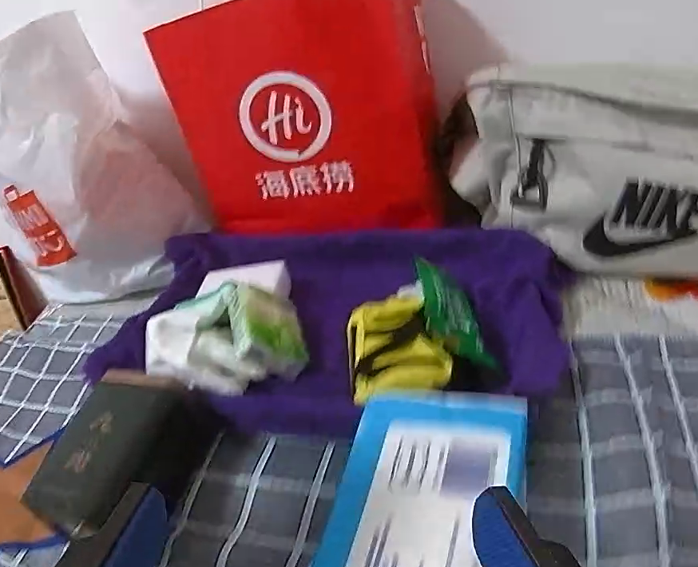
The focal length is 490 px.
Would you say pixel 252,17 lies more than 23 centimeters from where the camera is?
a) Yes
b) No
a
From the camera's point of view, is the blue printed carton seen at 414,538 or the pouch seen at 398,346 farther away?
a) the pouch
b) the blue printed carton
a
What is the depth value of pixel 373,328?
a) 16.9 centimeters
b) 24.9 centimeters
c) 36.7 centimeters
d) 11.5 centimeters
c
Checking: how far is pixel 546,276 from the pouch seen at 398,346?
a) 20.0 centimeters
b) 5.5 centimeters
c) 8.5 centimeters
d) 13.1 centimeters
d
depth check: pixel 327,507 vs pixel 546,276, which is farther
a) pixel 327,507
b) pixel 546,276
b
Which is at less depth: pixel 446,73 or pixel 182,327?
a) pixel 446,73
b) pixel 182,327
b
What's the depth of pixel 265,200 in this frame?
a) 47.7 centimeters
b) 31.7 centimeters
a
